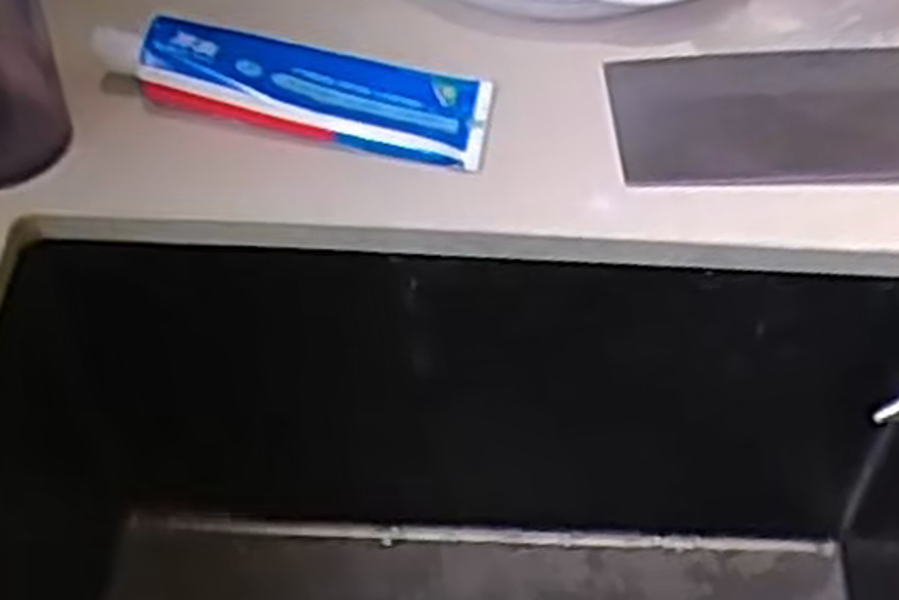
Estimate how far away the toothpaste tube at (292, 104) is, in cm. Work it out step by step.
Edge pixels: (92, 48), (486, 129)
True span ≈ 16.7 cm
Apparent span = √((486 − 92)² + (129 − 48)²) = 402 px
Focal length ≈ 1290 px
Distance = focal length × true span / apparent span = 1290 × 16.7 / 402 = 53.6 cm
